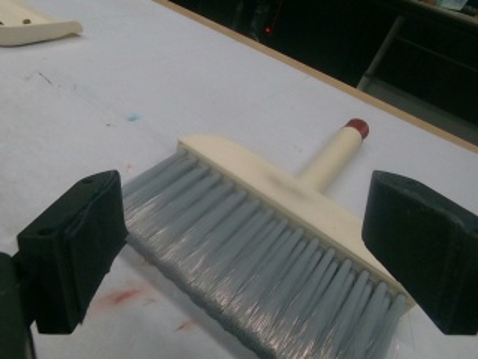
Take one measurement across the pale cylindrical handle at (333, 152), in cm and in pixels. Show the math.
Actual span ≈ 2.0 cm
Endpoints: (326, 146), (345, 163)
Apparent span = sqrt((345 - 326)^2 + (163 - 146)^2) = 25 px
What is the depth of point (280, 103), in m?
0.340
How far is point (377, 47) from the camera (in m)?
1.465
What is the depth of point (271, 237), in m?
0.172
